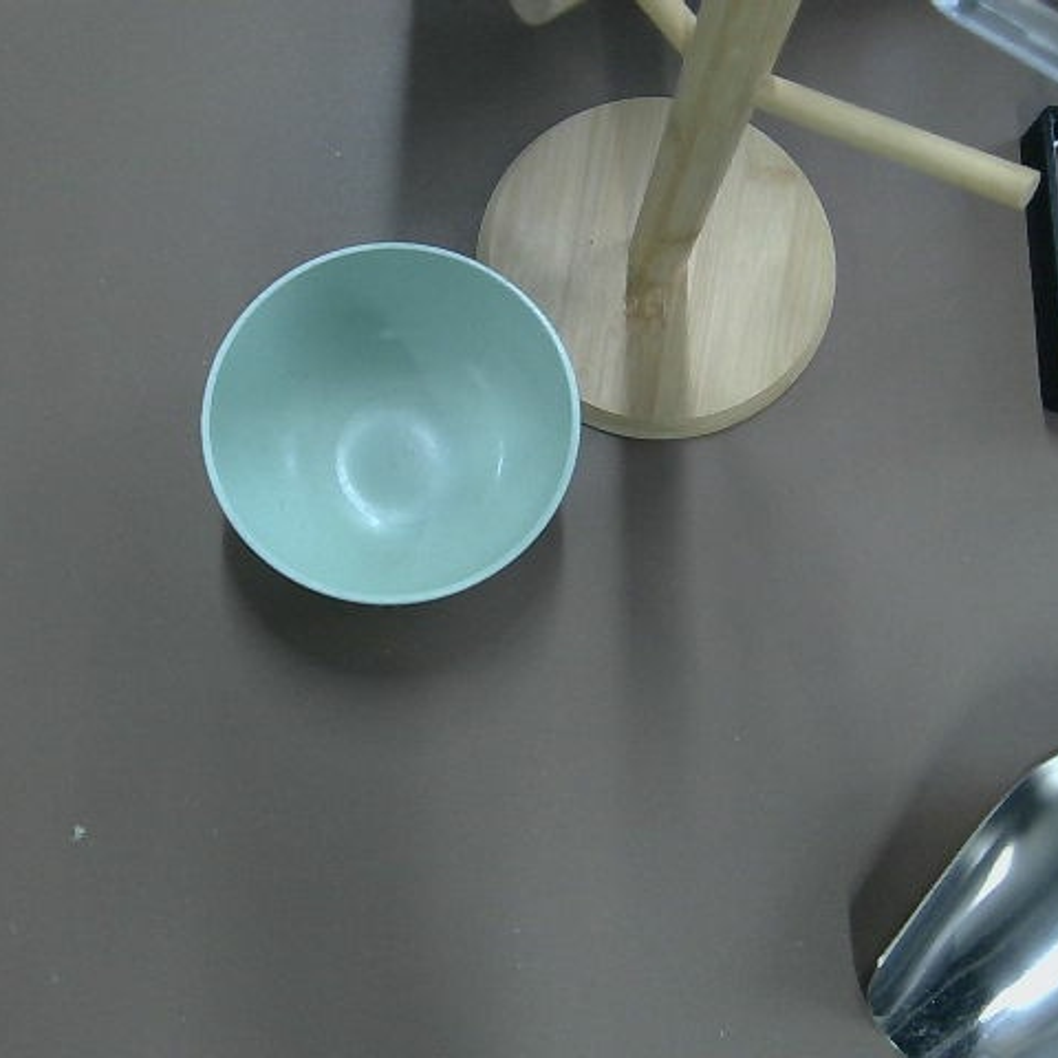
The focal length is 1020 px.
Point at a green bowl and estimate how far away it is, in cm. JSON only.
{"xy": [389, 413], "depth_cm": 41.3}
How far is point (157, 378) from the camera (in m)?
0.424
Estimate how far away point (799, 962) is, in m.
0.380
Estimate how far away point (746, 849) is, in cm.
38.8
